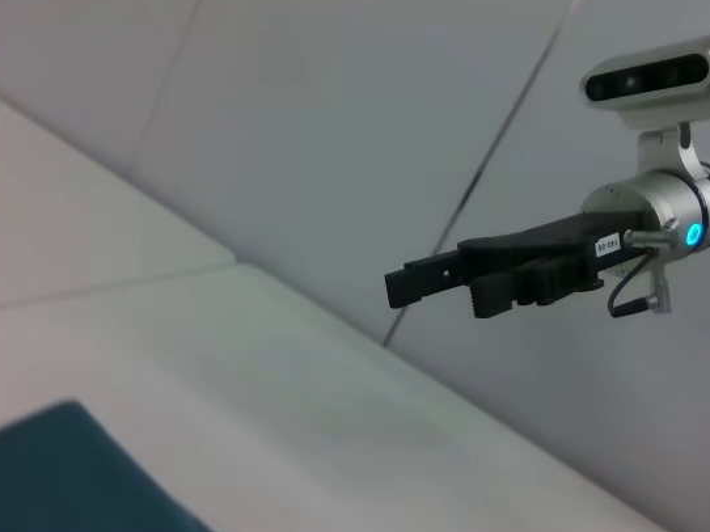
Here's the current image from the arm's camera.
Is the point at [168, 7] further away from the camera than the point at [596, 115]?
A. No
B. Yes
B
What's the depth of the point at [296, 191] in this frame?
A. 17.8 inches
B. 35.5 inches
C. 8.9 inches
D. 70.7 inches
B
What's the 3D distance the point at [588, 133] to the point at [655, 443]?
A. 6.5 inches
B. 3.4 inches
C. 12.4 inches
C
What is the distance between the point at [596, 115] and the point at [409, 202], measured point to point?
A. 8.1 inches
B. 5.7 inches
A
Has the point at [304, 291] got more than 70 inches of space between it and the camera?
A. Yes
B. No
B
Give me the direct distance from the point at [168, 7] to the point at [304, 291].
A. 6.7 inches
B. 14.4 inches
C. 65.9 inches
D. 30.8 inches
B
